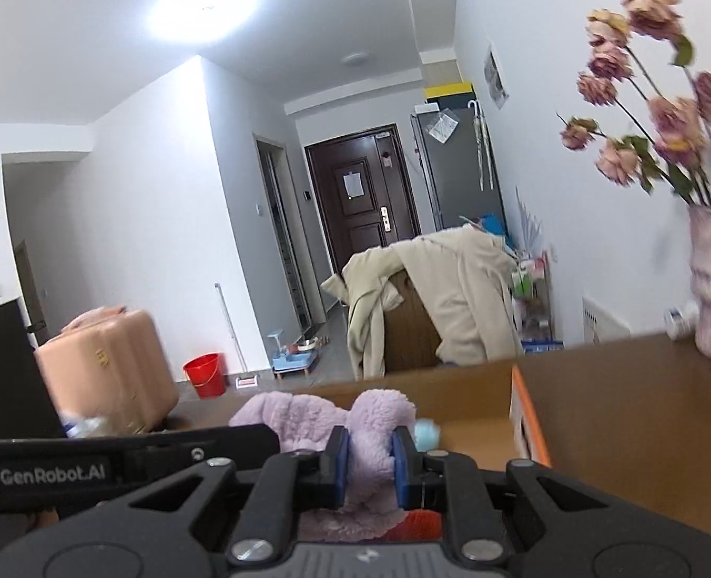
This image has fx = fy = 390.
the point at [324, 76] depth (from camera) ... 12.7 ft.
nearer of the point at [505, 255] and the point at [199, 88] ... The point at [505, 255].
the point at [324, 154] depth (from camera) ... 15.6 ft.
